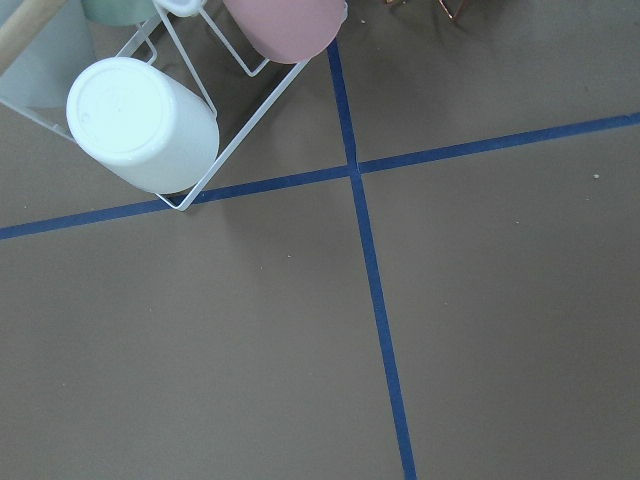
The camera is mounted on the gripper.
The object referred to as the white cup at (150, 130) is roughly 0.089 metres long.
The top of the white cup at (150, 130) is 0.168 metres above the work surface.
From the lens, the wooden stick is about 0.236 metres away.
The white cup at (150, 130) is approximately 0.059 metres in width.
